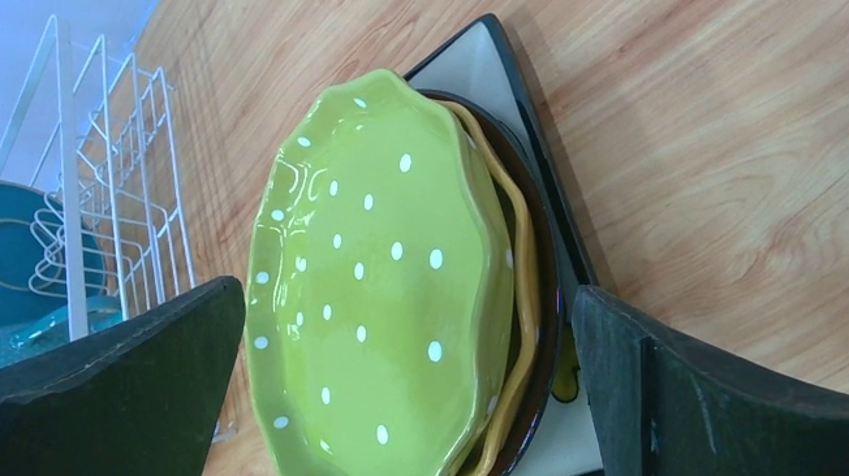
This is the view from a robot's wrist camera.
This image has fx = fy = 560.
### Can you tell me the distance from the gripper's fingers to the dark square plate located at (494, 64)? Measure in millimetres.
about 147 millimetres

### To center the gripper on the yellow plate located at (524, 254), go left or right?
right

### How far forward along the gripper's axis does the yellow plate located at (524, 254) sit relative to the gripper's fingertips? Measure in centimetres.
about 3.6 centimetres

